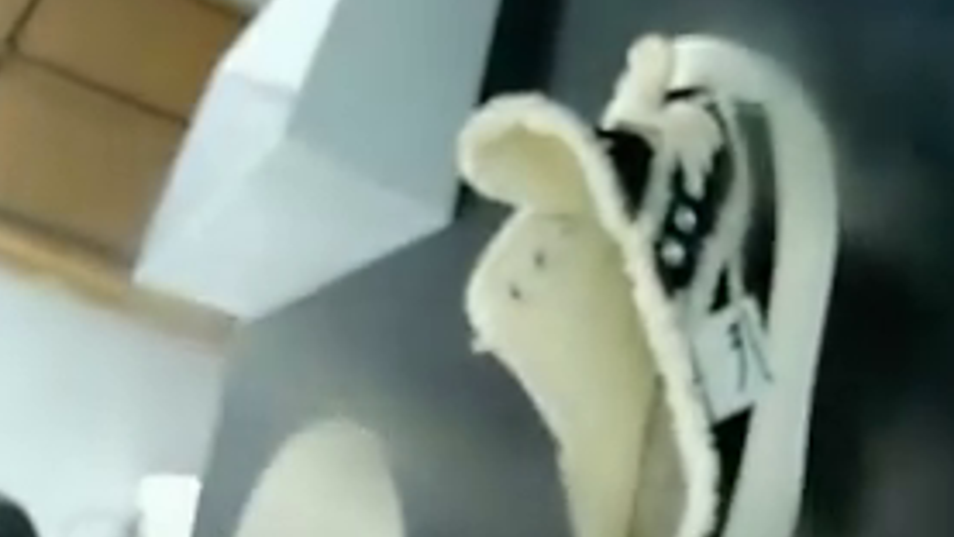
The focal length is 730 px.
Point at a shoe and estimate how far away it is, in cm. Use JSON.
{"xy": [652, 283], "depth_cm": 21.7}
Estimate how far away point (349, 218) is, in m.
0.520
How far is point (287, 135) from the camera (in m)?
0.426
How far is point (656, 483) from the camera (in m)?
0.305
